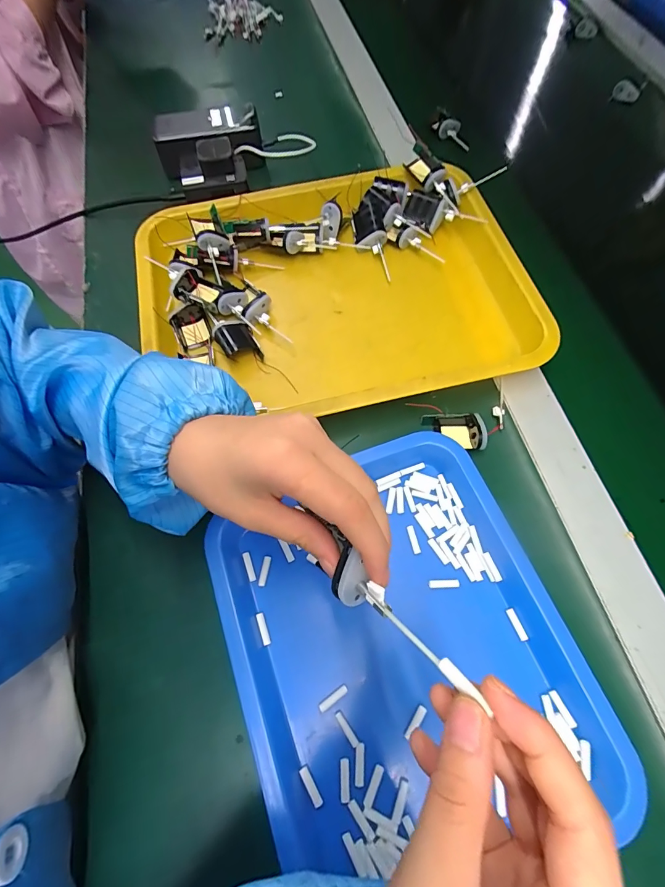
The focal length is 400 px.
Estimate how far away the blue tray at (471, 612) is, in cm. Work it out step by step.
Opposite edges: (209, 525), (638, 832)
Physical size ~ 38.2 cm
Apparent size = sqrt((638 - 209)**2 + (832 - 525)**2) = 528 px
Depth = focal length * physical size / apparent size = 400 * 38.2 / 528 = 28.9 cm
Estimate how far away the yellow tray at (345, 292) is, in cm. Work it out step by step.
Opposite edges: (139, 345), (529, 273)
Physical size ~ 41.5 cm
Apparent size = sqrt((529 - 139)**2 + (345 - 273)**2) = 397 px
Depth = focal length * physical size / apparent size = 400 * 41.5 / 397 = 41.8 cm
